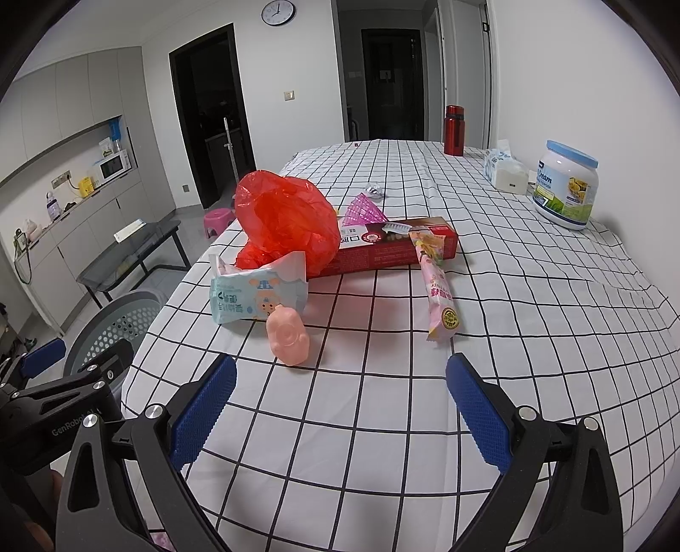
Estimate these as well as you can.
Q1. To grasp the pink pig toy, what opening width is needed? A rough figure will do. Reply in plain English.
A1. roughly 3 centimeters

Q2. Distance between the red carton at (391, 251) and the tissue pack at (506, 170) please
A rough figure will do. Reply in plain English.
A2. Roughly 44 centimeters in a straight line.

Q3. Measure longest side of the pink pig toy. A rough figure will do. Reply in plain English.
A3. It's about 5 centimeters long.

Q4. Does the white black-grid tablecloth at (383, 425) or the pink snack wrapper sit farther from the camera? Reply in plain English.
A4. The pink snack wrapper is farther.

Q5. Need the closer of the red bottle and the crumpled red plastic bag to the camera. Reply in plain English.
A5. That's the crumpled red plastic bag.

